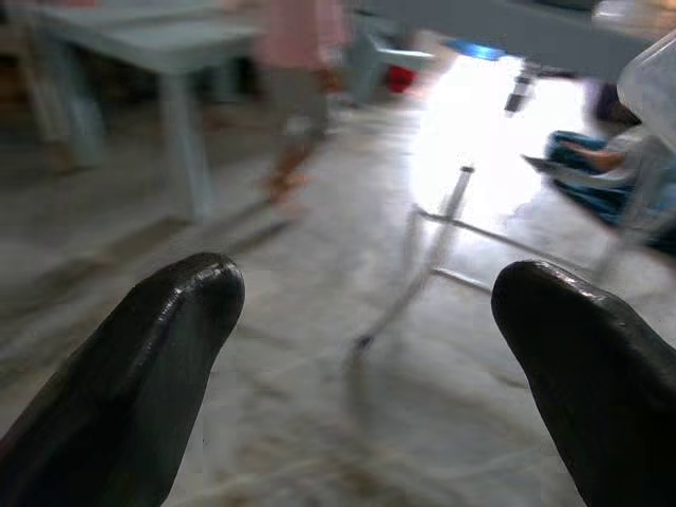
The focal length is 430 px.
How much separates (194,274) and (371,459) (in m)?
0.83

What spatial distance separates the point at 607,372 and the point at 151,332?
7.0 cm

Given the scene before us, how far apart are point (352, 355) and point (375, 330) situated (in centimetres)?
7.6

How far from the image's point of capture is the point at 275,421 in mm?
836

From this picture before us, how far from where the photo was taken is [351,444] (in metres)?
0.82

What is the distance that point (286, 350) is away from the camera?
0.95 m

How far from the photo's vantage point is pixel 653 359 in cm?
6.2

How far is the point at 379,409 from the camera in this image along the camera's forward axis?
2.874 feet

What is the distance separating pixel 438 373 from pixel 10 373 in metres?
0.88

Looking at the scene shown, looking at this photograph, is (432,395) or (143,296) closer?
(143,296)

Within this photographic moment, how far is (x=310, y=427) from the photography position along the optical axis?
83.7 centimetres

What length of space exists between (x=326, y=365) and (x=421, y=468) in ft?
0.90

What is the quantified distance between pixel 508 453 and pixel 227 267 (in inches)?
36.08

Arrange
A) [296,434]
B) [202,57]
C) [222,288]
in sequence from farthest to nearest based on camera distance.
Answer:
1. [202,57]
2. [296,434]
3. [222,288]

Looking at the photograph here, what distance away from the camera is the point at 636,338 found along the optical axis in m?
0.07

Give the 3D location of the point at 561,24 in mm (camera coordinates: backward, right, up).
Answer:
(-366, 187, 196)

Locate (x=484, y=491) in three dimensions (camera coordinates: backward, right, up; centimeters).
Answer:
(-79.8, 26.3, -44.5)

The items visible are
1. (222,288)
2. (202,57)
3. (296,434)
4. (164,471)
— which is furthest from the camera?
(202,57)

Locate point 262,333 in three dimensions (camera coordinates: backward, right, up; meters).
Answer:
(-0.974, -0.183, -0.181)

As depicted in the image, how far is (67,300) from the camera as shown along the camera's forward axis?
38.76 inches

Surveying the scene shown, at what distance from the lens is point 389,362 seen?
37.53 inches

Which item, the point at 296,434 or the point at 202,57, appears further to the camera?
the point at 202,57

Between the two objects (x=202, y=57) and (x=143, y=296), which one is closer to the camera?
(x=143, y=296)
